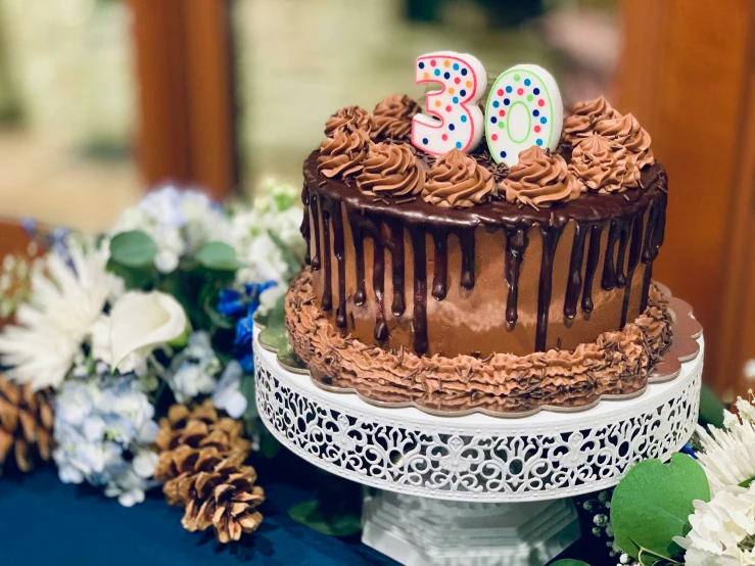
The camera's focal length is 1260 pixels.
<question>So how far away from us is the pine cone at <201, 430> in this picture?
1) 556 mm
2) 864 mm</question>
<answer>2) 864 mm</answer>
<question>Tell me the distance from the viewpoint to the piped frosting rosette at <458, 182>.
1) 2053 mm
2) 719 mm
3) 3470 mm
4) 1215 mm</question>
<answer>2) 719 mm</answer>
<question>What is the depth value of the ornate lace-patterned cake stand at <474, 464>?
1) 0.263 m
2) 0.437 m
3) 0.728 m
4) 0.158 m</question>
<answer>3) 0.728 m</answer>
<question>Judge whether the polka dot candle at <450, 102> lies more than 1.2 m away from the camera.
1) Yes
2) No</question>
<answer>2) No</answer>
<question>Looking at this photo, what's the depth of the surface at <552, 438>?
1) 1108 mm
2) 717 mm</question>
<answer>2) 717 mm</answer>
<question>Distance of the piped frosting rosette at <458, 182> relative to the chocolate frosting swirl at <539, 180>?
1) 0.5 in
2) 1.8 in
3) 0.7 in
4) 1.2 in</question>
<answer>2) 1.8 in</answer>
